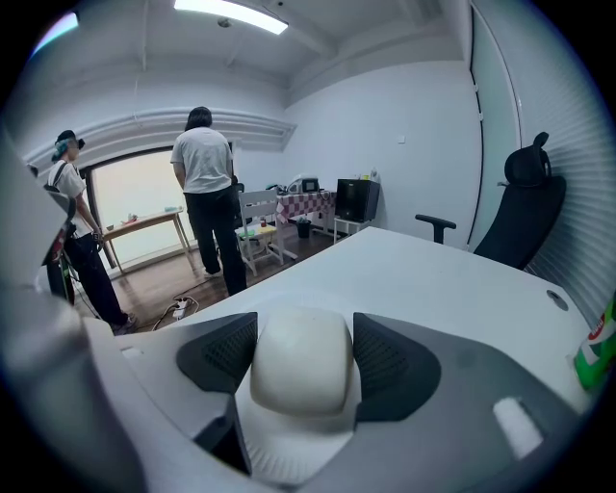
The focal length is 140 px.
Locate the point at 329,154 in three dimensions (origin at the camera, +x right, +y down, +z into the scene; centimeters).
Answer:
(35.6, -144.3, 210.3)

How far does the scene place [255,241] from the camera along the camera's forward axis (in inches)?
93.75

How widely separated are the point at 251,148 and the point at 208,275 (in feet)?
8.006

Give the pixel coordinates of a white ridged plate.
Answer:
(289, 454)

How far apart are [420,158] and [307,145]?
1.868 meters

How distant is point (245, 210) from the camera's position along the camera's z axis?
3.990ft

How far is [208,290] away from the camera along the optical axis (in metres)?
1.275

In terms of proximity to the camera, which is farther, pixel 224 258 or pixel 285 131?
pixel 285 131

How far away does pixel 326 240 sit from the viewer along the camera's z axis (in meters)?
2.348

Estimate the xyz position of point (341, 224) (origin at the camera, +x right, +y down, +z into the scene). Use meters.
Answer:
(0.571, -0.323, 2.400)

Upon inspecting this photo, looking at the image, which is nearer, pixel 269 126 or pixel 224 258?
pixel 224 258

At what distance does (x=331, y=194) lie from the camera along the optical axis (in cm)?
187.3

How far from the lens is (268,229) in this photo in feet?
5.043

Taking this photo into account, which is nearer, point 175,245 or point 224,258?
point 224,258

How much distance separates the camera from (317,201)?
1.710 meters

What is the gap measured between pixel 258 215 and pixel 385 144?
1.763 m

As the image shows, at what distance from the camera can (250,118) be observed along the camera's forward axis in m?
1.842

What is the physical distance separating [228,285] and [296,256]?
85.5 cm

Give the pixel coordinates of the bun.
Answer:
(300, 371)
